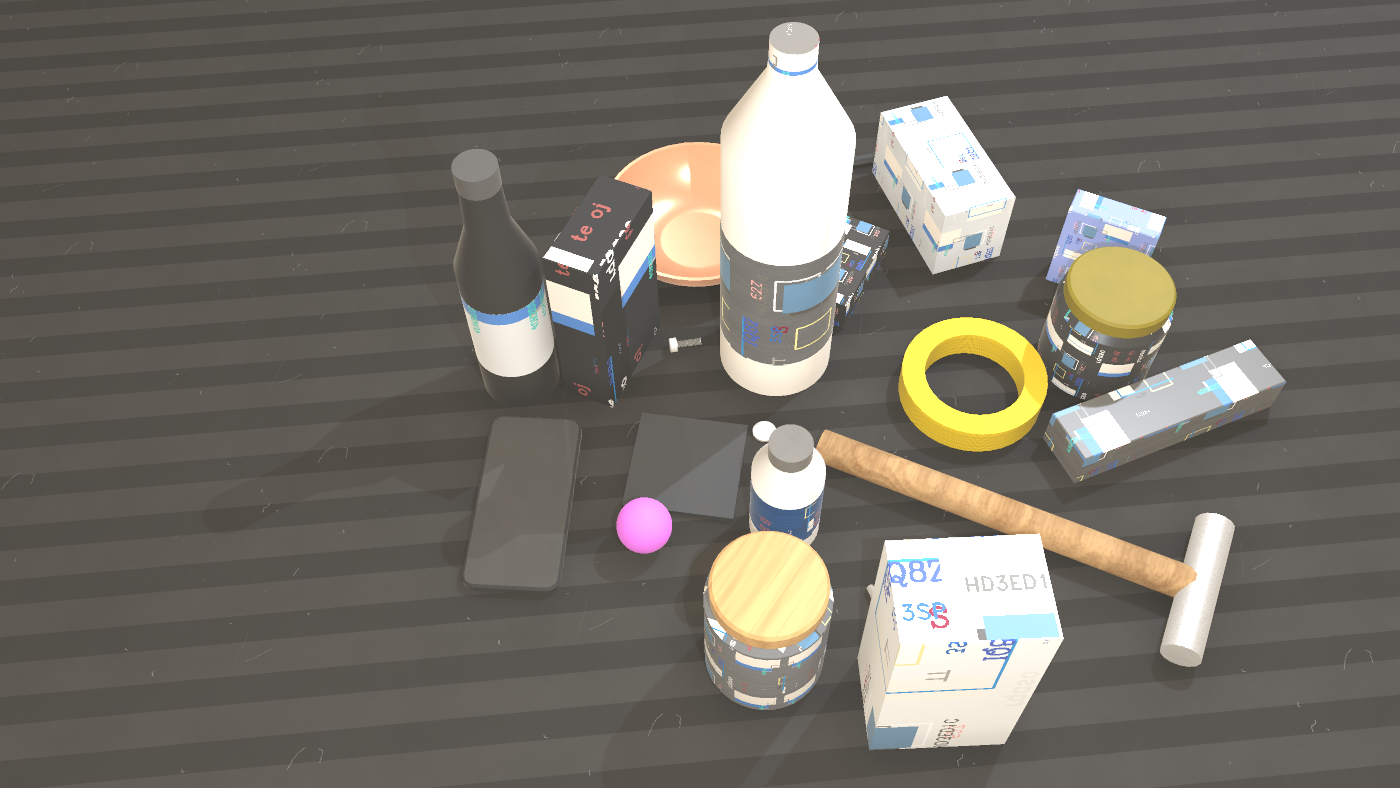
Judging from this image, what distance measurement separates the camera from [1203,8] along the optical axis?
122.8cm

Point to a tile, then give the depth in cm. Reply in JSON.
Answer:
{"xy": [687, 465], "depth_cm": 92.3}

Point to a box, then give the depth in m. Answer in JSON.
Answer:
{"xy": [604, 289], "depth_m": 0.853}

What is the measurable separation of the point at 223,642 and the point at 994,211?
0.67m

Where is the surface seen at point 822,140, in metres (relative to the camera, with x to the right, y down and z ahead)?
(0.076, -0.158, 0.766)

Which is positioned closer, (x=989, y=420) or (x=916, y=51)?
(x=989, y=420)

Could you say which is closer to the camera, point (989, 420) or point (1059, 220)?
point (989, 420)

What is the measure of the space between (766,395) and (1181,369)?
12.40 inches

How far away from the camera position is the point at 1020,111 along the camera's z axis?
114.6 centimetres

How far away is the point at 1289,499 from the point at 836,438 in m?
0.34

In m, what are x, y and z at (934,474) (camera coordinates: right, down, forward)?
(0.170, 0.058, 0.892)

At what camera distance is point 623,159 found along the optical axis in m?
1.12

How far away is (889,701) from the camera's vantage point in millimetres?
731

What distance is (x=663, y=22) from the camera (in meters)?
1.23

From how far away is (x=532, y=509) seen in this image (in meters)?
0.90

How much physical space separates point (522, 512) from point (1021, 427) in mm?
376

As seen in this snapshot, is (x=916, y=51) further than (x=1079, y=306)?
Yes

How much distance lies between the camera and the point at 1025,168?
1.10 metres

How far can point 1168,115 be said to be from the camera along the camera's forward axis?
3.741ft
